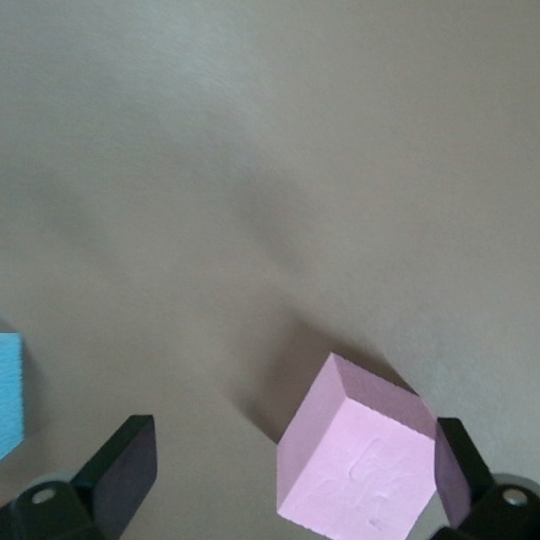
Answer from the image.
Q1. Estimate how far the block at (358, 443) sits to the left or right of the gripper tips.
(A) left: 0.025 m (B) right: 0.025 m
A1. (B) right: 0.025 m

Q2. With 0.024 m more along my pointing direction, would I still be short of the block at (358, 443)?
(A) No (B) Yes
A2. (B) Yes

